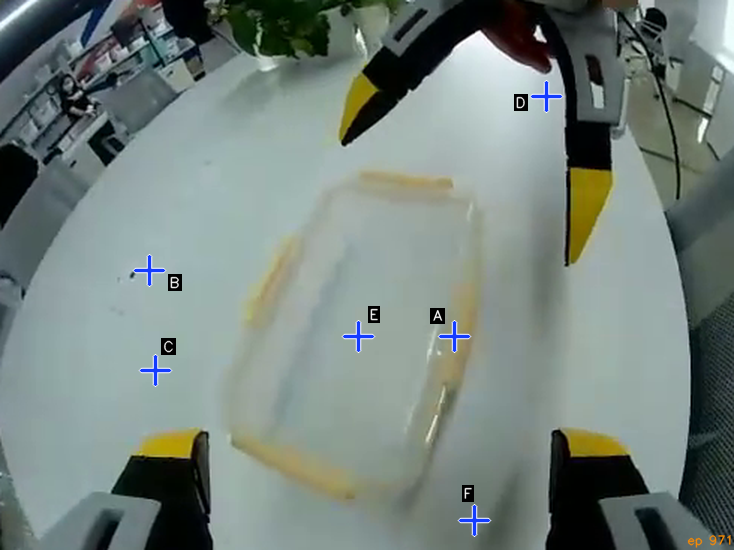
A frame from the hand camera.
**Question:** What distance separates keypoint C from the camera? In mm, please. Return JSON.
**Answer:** {"value_mm": 246}

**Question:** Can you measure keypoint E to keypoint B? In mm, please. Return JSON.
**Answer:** {"value_mm": 289}

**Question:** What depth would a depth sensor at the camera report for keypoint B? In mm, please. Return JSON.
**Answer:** {"value_mm": 327}

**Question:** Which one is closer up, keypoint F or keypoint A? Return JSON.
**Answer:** {"value": "keypoint F"}

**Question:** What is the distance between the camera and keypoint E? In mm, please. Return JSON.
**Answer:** {"value_mm": 224}

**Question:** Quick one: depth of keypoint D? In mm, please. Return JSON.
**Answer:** {"value_mm": 364}

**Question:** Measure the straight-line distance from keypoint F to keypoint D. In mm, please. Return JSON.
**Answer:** {"value_mm": 515}

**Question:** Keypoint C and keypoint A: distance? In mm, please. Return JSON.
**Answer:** {"value_mm": 273}

